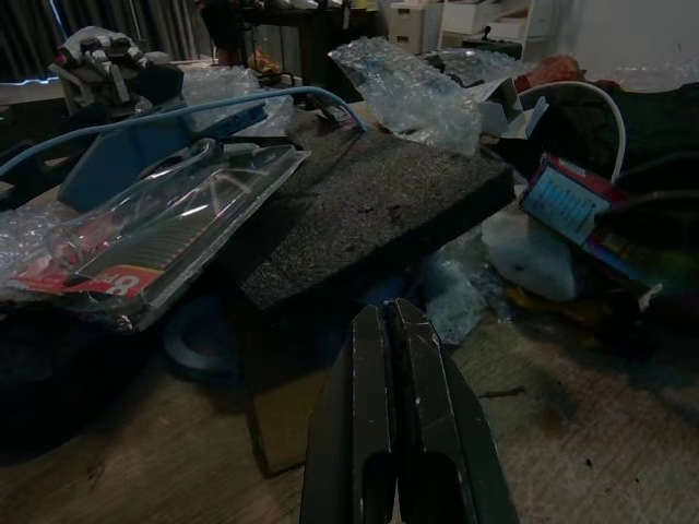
Can you tell how much farther the camera is from the surface at column 83, row 164 than from the surface at column 397, row 393 in cm? Roughly is fine. Spell it out.

Seventeen centimetres.

Give me the depth of the surface at column 440, row 357. Use cm. Roughly is fine. Spell it out.

Eight centimetres.

How much extra distance from the camera does the surface at column 581, row 107 have compared with the surface at column 543, row 219 in cm? Roughly is fine. Spell it out.

Twelve centimetres.

Please report the distance between the lens and the surface at column 173, row 277. Use cm. Roughly is fine. Spell it out.

Seventeen centimetres.

